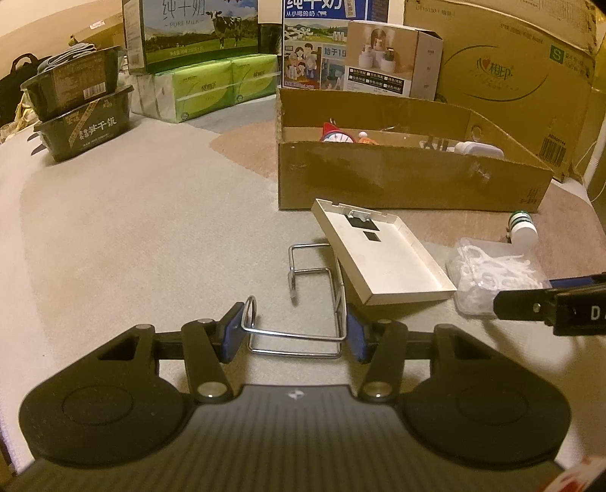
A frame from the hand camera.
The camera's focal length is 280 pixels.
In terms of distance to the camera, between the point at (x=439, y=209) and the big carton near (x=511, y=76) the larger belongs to the big carton near (x=511, y=76).
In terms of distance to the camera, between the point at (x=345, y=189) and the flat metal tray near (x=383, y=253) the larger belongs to the point at (x=345, y=189).
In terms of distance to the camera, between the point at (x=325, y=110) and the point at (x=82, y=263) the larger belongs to the point at (x=325, y=110).
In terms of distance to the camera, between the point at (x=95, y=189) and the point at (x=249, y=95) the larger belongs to the point at (x=249, y=95).
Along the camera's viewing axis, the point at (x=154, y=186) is 10.9in out.
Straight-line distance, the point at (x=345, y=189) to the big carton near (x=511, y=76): 17.0in.
